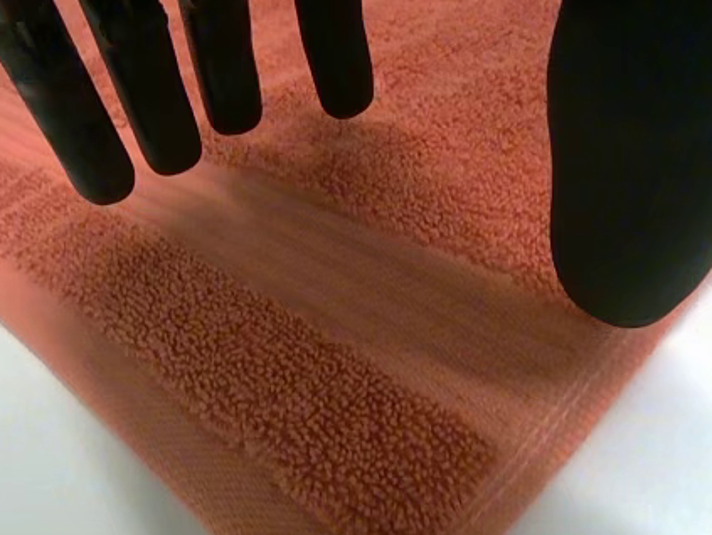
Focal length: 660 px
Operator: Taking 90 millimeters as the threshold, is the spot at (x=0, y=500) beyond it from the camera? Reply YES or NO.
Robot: YES
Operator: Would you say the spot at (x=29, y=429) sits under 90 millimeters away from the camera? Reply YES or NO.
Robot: NO
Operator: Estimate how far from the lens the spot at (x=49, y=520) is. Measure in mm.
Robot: about 158 millimeters
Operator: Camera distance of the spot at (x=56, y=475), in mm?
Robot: about 166 millimeters
